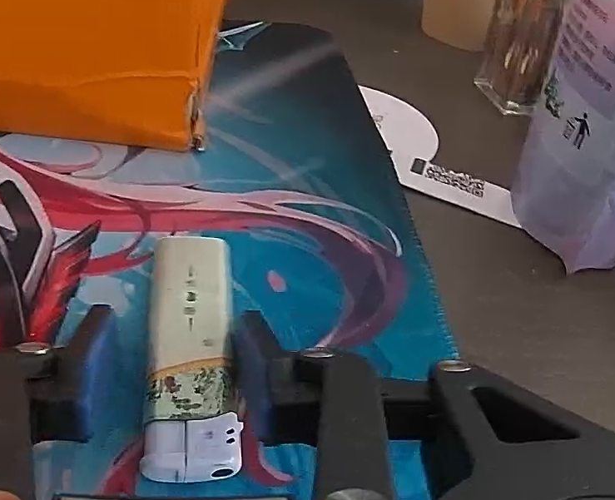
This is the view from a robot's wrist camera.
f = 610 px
Operator: What is the depth value of the point at 349,398? Give it in cm. Answer in a sentence.
Robot: The depth is 8.6 cm.
Operator: Report the depth value at the point at 481,76. Give it in cm. Tell me briefly.
Robot: Approximately 34.2 cm.
Operator: Say the depth of the point at 410,181. Give it in cm. Answer in a sentence.
Robot: I'd say 25.5 cm.
Operator: Could you estimate how far the point at 226,326 is from the camera? Give it in cm. Answer in a sentence.
Robot: I'd estimate 13.7 cm.
Operator: The point at 146,116 nearer to the lens than the point at 378,380?
Robot: No
Operator: what depth is the point at 251,27 at
Give it in cm. Tell me briefly.
Robot: 35.3 cm or so.
Operator: Tell me the distance between the point at 146,116 and the point at 349,398. Give it in cm. Tell me briefly.
Robot: About 17.3 cm apart.
Operator: The point at 481,76 and the point at 410,181: distance? Give it in cm. Tell me briefly.
Robot: roughly 12.7 cm
